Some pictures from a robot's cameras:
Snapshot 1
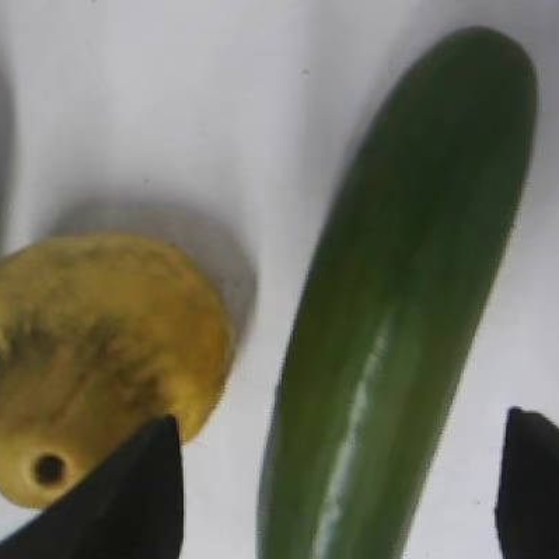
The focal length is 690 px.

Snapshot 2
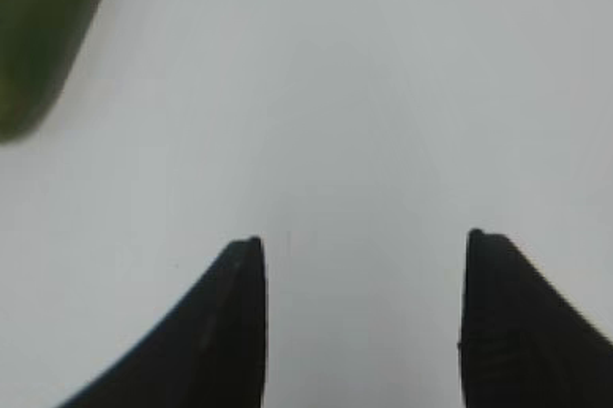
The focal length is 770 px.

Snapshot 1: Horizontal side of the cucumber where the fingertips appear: left
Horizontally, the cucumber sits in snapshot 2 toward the left.
